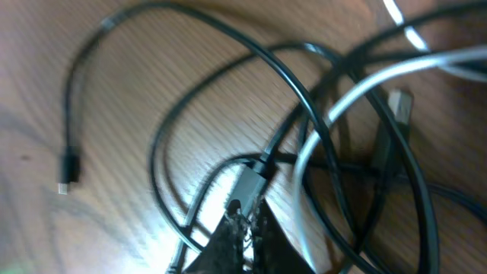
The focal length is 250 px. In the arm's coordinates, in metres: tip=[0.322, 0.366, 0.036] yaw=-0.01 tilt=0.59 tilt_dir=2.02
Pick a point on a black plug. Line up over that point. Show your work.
Black plug: pixel (70, 159)
Going straight down, the gripper lands at: (261, 208)
Offset right in the image ≈ -0.134 m
Offset up in the image ≈ 0.025 m
Image right, in the arm's axes = (cos(yaw), sin(yaw)) = (cos(-0.01), sin(-0.01)) = (1.000, -0.010)
Image up, in the arm's axes = (-sin(yaw), cos(yaw)) = (0.010, 1.000)
Move = offset right × image right + offset up × image up = -0.134 × (1.000, -0.010) + 0.025 × (0.010, 1.000) = (-0.134, 0.026) m
New position = tip + move = (0.322, 0.366) + (-0.134, 0.026) = (0.188, 0.392) m
Distance to move = √((-0.134)² + 0.026²) = 0.136 m
Lined up already (within 0.02 m)? 0.136 ≥ 0.02, so no
